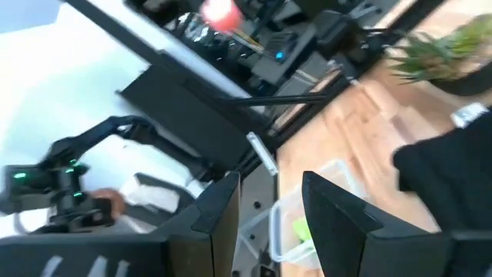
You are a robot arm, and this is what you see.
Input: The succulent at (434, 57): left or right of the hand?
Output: Right.
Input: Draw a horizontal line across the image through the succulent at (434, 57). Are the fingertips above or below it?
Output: Below.
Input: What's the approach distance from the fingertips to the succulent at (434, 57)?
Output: 27.8 cm.
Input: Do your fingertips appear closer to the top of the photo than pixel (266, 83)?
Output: No.
